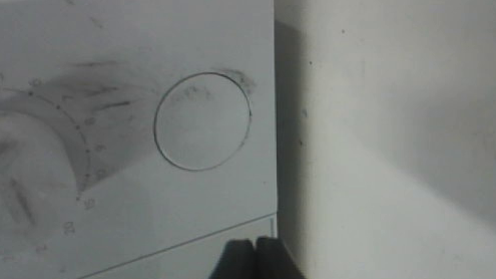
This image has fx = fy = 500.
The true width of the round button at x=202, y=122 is three centimetres.
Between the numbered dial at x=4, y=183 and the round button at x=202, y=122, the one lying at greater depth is the round button.
